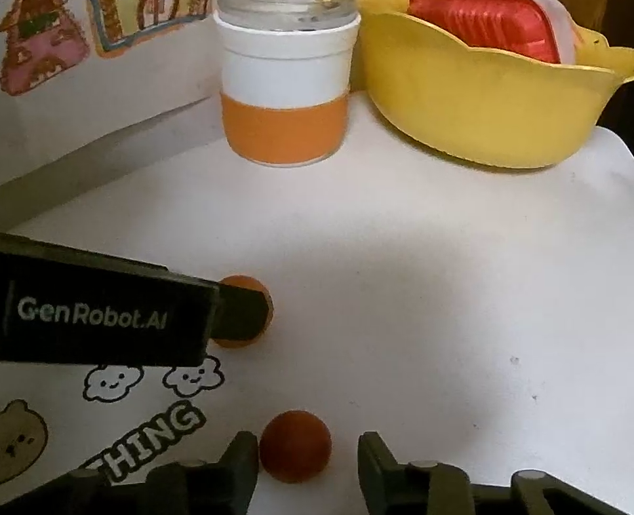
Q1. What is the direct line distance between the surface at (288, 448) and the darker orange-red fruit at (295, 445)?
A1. 0.3 cm

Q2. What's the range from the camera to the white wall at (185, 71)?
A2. 28.4 cm

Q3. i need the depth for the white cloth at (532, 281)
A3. 24.4 cm

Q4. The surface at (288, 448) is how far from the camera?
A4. 15.0 cm

